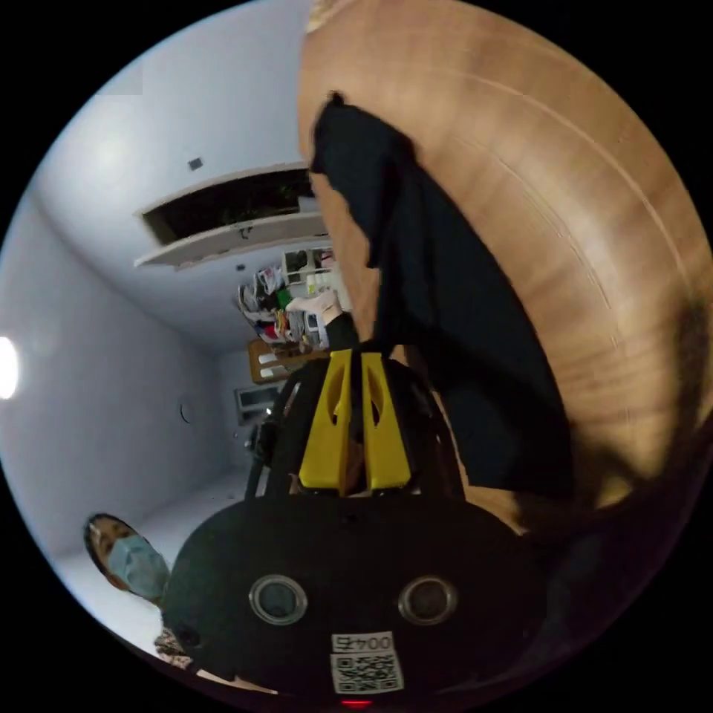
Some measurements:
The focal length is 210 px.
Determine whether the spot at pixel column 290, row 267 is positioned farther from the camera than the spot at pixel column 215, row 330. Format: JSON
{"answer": false}
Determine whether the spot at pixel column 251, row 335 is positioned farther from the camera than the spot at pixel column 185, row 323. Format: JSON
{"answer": true}
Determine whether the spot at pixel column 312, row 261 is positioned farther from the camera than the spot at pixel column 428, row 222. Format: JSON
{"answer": true}
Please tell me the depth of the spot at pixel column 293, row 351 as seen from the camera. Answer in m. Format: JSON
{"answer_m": 4.59}
